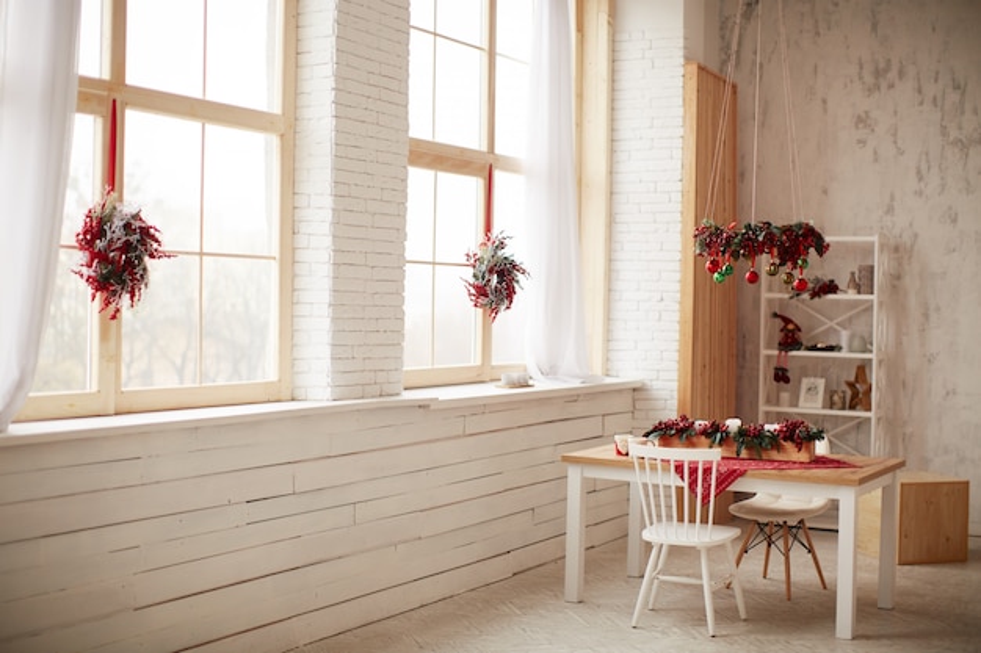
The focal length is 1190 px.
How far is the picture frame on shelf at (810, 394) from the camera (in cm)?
916.4
